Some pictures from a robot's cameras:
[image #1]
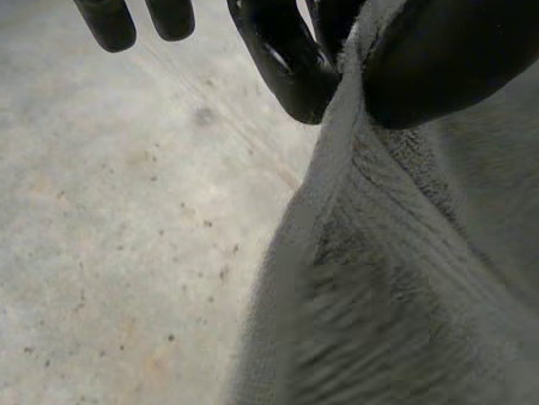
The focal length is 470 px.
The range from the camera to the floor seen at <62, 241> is 732 millimeters.
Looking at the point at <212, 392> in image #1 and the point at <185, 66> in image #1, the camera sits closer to the point at <212, 392> in image #1.
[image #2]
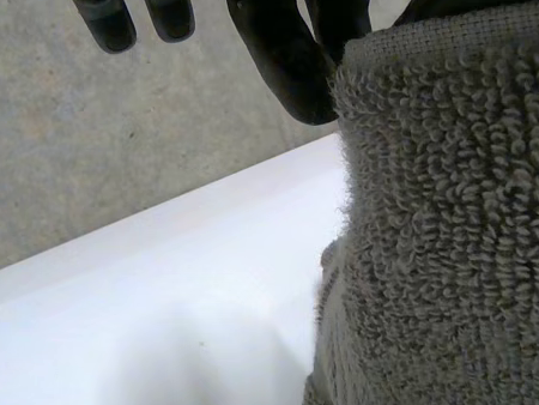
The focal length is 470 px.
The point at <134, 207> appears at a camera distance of 651 millimeters.
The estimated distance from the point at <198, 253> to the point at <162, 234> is 101 millimeters.
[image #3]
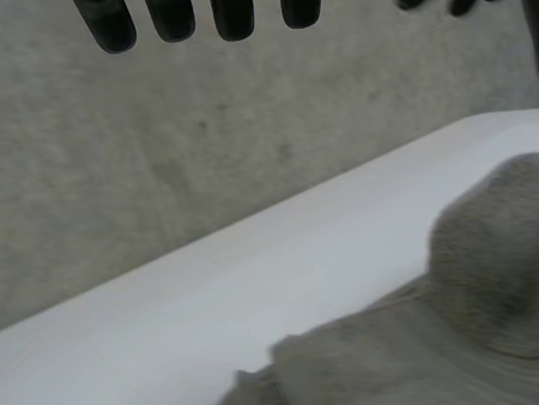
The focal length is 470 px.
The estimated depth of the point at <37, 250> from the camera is 608 millimeters.
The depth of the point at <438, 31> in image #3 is 866 millimeters.
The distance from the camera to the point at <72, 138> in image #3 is 610 millimeters.
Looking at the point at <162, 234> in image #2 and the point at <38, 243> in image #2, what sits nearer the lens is the point at <162, 234> in image #2.
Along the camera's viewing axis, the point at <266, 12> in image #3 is 706 millimeters out.
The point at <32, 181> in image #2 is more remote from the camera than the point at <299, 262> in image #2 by 239 millimeters.
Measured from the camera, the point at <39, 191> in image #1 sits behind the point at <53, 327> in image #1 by 137 millimeters.
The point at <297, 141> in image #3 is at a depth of 752 millimeters.
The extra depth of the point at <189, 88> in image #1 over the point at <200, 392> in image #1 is 306 millimeters.
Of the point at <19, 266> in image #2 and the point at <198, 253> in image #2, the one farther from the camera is the point at <19, 266> in image #2.
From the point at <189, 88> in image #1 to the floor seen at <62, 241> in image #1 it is 350 millimeters.
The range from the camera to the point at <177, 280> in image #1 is 668 millimeters.
